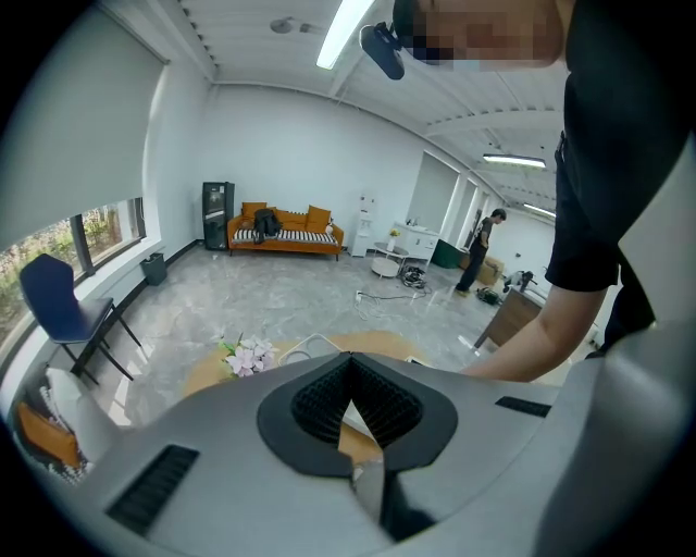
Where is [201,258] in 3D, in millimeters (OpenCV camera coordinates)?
(-2156, -251, 1912)

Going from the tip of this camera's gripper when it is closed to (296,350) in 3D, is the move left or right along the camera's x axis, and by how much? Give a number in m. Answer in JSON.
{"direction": "left", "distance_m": 0.198}

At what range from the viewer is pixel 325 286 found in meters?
2.03

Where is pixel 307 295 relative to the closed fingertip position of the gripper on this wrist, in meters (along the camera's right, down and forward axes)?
(-0.476, 0.169, 1.674)

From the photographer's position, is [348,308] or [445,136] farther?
[445,136]

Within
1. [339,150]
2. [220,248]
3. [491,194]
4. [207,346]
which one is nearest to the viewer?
[207,346]

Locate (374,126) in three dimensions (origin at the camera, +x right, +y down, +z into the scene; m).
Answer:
(0.485, -2.837, 2.460)

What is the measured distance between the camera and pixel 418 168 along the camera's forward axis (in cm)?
311.6

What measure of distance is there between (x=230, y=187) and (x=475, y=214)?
20.952ft

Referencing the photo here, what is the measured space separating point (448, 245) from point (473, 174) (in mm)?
2405

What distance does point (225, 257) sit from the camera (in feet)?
6.91

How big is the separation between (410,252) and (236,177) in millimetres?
3692

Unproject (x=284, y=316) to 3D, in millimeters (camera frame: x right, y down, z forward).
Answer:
(-598, 376, 1430)

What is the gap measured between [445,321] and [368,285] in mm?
1144

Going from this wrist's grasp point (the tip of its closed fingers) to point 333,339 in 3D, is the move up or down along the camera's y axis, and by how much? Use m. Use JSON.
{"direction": "down", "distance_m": 0.247}

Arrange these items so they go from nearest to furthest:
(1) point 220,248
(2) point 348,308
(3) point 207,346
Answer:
(3) point 207,346 < (2) point 348,308 < (1) point 220,248

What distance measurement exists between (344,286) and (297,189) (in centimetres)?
193.4

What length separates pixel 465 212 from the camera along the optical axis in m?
4.26

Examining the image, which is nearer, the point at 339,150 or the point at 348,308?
the point at 348,308

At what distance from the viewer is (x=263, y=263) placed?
2.18 meters

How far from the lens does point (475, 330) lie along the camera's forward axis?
183.5cm

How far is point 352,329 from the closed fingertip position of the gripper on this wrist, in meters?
1.45

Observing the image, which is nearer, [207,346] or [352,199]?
[207,346]

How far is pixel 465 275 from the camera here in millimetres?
2586

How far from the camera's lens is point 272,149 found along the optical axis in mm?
2164

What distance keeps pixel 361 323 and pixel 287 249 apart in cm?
161.1

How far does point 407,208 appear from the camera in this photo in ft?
11.48
